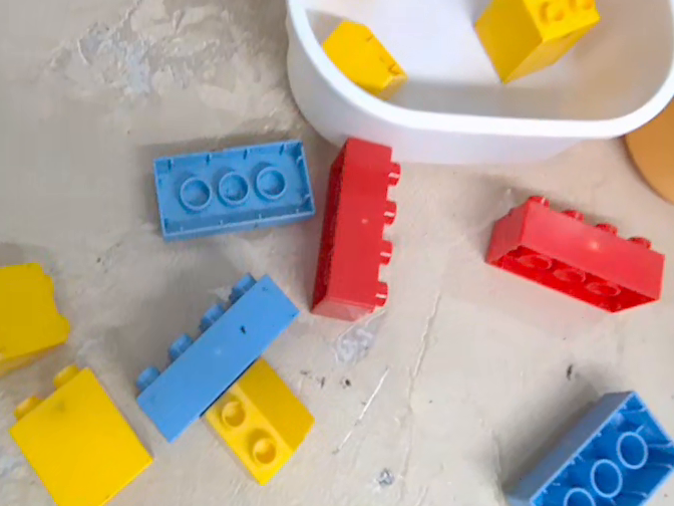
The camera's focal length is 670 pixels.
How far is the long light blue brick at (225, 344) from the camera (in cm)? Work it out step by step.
True span ≈ 6.3 cm
Endpoints: (150, 417), (281, 290)
Span in pixels = √((281 − 150)² + (417 − 290)²) = 182 px
Depth = focal length × true span ÷ span in pixels = 670 × 6.3 ÷ 182 = 23.2 cm
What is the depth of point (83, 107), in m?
0.291
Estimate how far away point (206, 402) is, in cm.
23.7
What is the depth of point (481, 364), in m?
0.290
